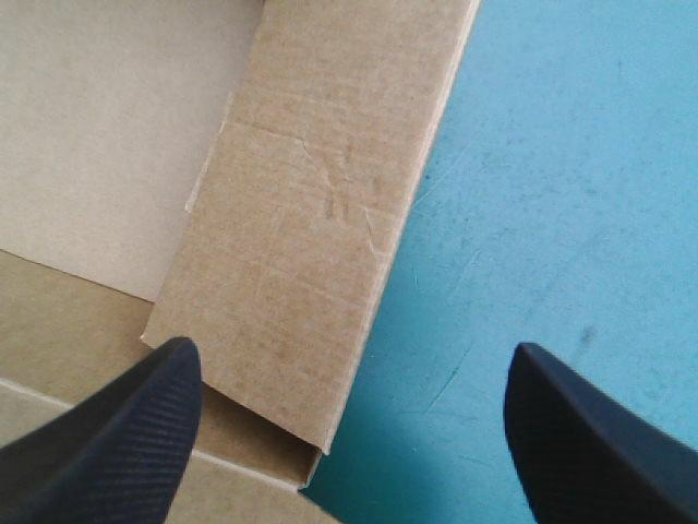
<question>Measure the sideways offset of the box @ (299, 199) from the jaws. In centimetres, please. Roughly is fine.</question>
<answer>Left: 2 centimetres.</answer>
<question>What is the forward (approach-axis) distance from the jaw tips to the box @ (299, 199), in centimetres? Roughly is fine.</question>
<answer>8 centimetres.</answer>
